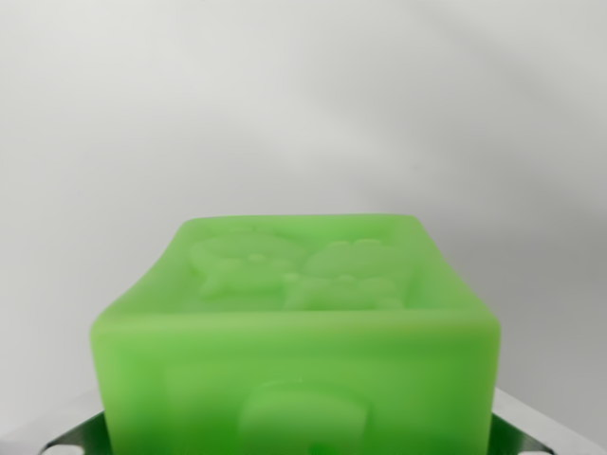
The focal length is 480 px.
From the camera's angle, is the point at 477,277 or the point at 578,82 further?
the point at 477,277

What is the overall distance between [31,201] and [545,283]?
0.892 ft

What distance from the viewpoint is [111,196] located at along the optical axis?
246 mm

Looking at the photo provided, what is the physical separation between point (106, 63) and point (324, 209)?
126mm

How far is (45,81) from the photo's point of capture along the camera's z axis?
9.06 inches

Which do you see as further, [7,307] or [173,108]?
[7,307]

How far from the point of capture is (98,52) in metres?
0.227

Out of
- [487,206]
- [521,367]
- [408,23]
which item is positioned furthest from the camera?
[521,367]

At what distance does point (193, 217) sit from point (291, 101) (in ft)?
0.255

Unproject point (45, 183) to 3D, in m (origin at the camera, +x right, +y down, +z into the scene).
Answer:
(-0.133, -0.023, 0.244)

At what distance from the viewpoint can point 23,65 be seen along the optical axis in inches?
8.98

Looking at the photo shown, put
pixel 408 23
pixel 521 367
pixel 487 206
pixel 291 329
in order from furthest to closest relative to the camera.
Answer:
pixel 521 367, pixel 487 206, pixel 408 23, pixel 291 329

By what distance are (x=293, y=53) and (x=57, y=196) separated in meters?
0.139

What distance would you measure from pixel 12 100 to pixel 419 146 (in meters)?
0.199

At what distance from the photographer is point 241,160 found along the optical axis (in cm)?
24.1

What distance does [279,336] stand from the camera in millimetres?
70

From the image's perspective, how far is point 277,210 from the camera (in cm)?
24.8

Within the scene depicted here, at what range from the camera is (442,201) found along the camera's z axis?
0.247 m

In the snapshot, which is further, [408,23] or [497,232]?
[497,232]

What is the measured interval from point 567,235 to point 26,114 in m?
0.279

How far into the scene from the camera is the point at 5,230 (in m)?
0.250

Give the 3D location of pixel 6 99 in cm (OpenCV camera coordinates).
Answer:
(-14.6, -6.2, 23.2)

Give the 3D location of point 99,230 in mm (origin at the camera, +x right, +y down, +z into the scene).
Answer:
(-110, 1, 251)
